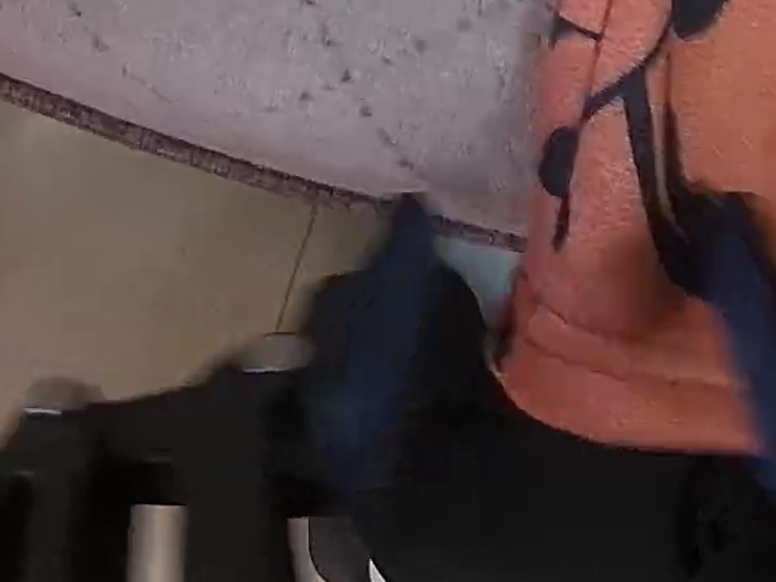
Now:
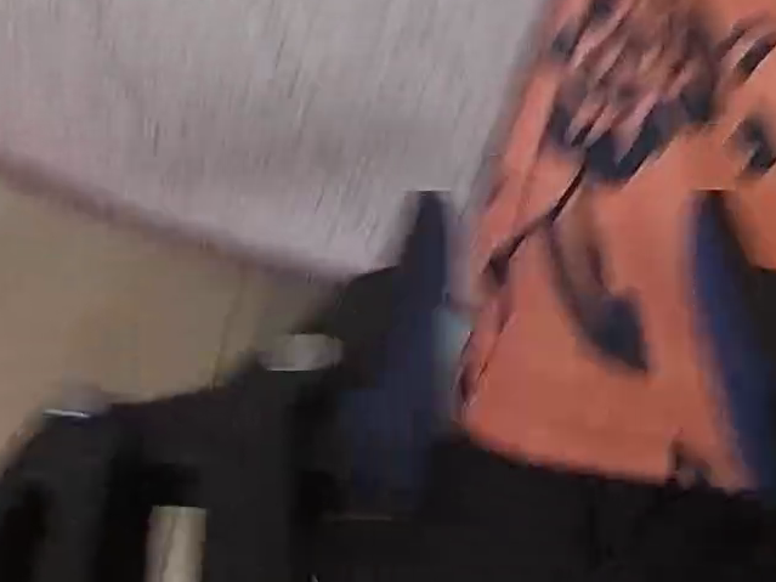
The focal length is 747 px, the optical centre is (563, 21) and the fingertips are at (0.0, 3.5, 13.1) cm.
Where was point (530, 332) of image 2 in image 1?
[597, 247]
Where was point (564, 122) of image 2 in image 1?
out of view
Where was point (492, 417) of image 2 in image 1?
[539, 371]
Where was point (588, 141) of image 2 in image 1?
out of view
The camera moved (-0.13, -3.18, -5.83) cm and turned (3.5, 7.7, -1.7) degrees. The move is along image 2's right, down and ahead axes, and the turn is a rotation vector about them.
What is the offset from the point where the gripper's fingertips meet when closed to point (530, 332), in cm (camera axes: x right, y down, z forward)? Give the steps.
Match in image 1: (597, 247)
Lens distortion: too large to triangulate
Depth ~ 16.4 cm
Right of the camera ~ -0.8 cm
Down from the camera ~ 7.3 cm
From the fingertips = (right, down, depth) - fingertips = (-0.8, 7.3, 16.4) - (0.0, 3.5, 13.1) = (-0.8, 3.8, 3.3) cm
If I closed now, would that point be between the fingertips? no
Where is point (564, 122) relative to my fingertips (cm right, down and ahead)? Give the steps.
Match in image 1: out of view, so can't triangulate
Depth ~ 17.6 cm
Right of the camera = (x - centre x) * depth / focal length = (564 - 563) * 17.6 / 747 = 0.0 cm
Down from the camera = (y - centre y) * depth / focal length = (122 - 21) * 17.6 / 747 = 2.4 cm
From the fingertips = (right, down, depth) - fingertips = (0.0, 2.4, 17.6) - (0.0, 3.5, 13.1) = (0.0, -1.1, 4.5) cm
If I closed now, would that point be between the fingertips? no
